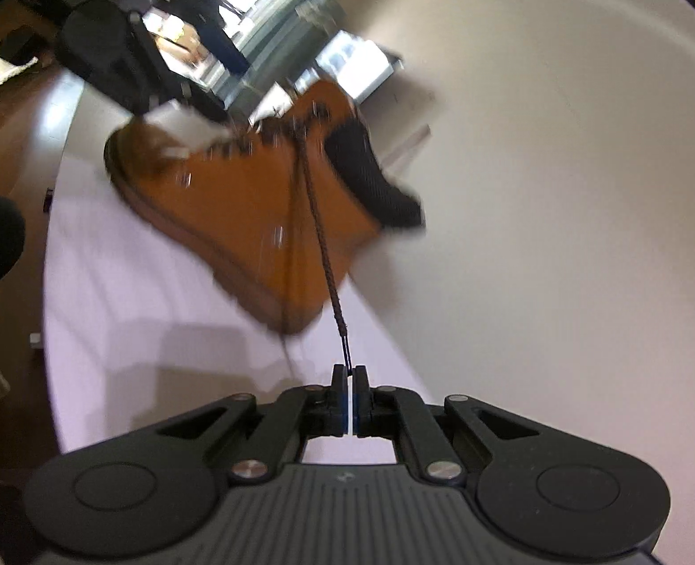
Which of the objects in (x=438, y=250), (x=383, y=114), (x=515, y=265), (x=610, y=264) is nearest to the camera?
(x=610, y=264)

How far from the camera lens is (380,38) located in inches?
94.01

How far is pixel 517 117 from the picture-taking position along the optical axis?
1531mm

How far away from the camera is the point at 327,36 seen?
2693 millimetres

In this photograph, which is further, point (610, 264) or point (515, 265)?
point (515, 265)

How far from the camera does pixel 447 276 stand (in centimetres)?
167.0

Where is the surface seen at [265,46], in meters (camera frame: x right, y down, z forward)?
(-0.876, -2.559, 2.825)

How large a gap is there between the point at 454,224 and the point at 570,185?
67.6 cm

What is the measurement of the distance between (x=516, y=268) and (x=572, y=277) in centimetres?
28.9

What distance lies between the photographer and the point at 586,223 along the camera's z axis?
122.7 cm

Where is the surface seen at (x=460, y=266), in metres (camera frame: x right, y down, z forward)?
(0.581, -0.085, 1.635)

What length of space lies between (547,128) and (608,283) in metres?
0.89

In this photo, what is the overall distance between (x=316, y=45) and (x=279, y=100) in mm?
857

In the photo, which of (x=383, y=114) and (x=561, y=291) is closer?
(x=561, y=291)

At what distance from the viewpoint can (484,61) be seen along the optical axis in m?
1.70

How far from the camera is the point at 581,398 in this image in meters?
1.09

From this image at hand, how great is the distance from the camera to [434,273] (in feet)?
5.67
